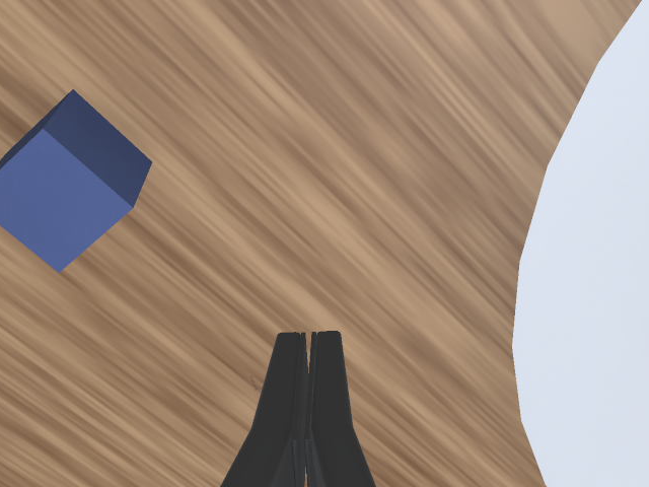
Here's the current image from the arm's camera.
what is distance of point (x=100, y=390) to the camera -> 20cm.
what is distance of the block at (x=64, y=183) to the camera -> 15cm.
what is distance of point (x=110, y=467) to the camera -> 21cm.
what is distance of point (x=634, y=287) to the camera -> 17cm.
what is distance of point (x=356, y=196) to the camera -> 17cm.
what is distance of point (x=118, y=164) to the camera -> 16cm.
